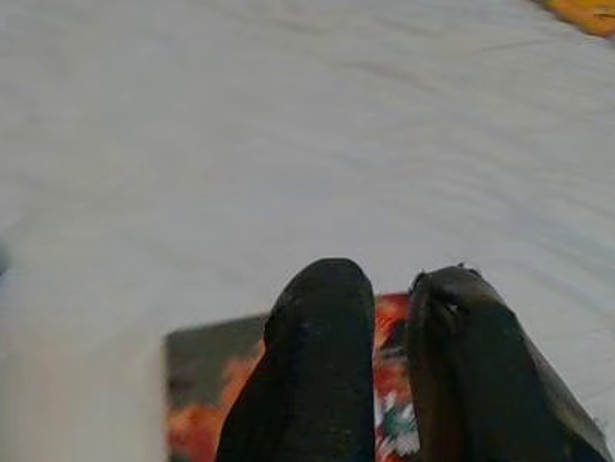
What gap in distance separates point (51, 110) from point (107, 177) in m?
0.111

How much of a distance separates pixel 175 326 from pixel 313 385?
284mm

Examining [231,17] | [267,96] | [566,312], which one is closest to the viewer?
[566,312]

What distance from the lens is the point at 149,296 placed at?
0.357 meters

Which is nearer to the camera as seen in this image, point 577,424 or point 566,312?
point 577,424

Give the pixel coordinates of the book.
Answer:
[202,406]

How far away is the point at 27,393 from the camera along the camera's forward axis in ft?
0.992

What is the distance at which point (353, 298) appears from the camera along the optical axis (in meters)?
0.082

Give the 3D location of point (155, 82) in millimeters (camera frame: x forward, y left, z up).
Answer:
(557, 132, 128)

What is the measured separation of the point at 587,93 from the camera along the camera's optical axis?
58.2 cm

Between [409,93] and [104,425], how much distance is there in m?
0.394

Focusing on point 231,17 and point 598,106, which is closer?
point 598,106

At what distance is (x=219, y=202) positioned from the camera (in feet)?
1.411

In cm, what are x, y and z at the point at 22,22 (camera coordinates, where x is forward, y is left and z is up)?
(64.5, 28.4, 20.8)

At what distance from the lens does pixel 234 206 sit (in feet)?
1.403

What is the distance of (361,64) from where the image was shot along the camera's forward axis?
23.93 inches

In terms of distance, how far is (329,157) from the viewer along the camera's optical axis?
0.480 meters

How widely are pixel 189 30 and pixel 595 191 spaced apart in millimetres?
420
